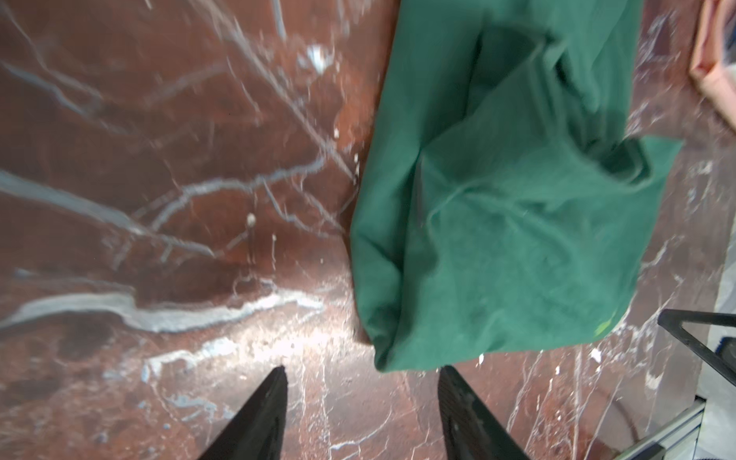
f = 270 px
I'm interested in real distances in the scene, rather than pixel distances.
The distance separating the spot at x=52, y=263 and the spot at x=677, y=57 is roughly 53.2 cm.
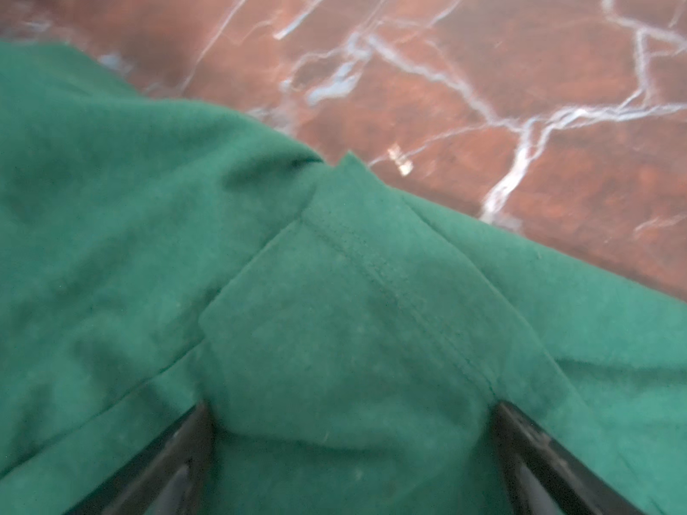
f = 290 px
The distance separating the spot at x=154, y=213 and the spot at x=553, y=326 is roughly 14.2 cm.
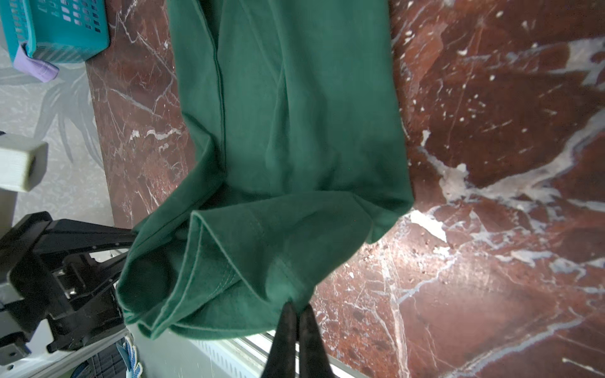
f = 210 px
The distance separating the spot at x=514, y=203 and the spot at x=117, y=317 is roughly 51.8 cm.
